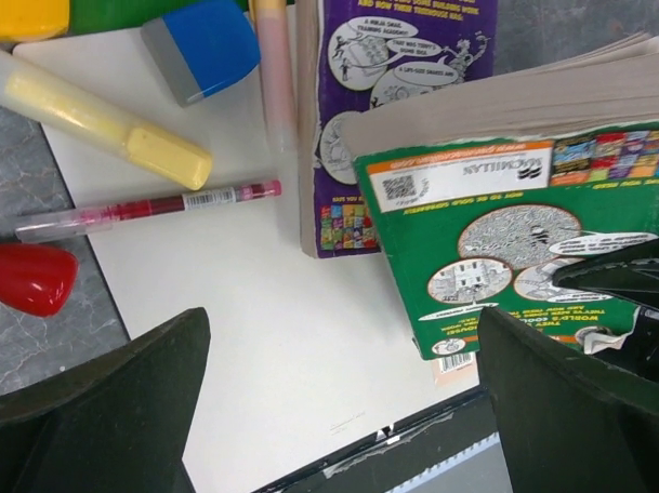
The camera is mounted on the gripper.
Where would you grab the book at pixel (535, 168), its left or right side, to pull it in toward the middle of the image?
Left.
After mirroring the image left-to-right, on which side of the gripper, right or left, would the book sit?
Left.
